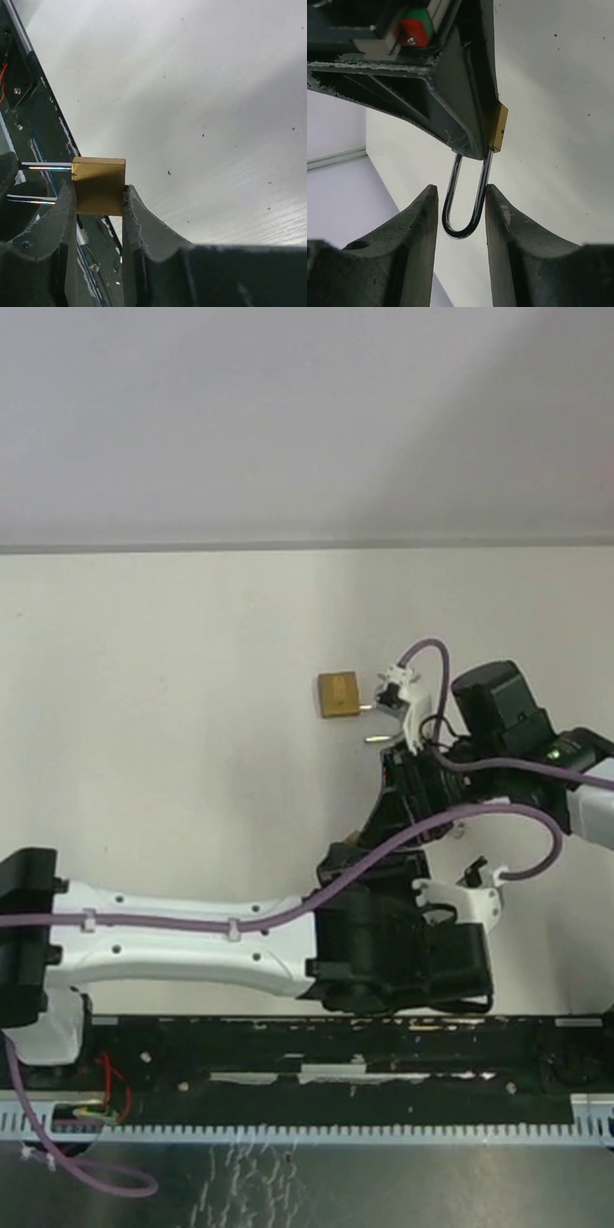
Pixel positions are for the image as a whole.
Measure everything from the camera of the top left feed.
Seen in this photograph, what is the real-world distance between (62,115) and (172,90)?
164 mm

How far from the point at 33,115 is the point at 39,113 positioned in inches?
0.65

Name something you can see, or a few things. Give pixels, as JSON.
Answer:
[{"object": "long steel shackle", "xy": [50, 166]}]

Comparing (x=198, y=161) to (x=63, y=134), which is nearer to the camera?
(x=198, y=161)

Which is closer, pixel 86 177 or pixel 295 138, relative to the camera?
pixel 86 177

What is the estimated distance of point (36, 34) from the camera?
1.298 ft

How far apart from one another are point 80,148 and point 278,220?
227mm

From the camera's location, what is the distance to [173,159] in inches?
11.45

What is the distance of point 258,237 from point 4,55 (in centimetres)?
40.6

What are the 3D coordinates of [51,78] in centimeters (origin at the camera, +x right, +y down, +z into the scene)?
(-13.9, -10.2, 38.2)

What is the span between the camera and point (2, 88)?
43.0cm

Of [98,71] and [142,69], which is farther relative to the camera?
[98,71]

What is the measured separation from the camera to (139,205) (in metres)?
0.114

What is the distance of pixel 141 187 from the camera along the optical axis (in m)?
0.312

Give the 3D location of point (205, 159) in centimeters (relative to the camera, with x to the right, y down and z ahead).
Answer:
(4.5, 0.6, 27.4)

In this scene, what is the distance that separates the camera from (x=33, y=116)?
15.86 inches

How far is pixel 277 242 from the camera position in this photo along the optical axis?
24.6 cm

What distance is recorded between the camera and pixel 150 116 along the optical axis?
0.302 metres
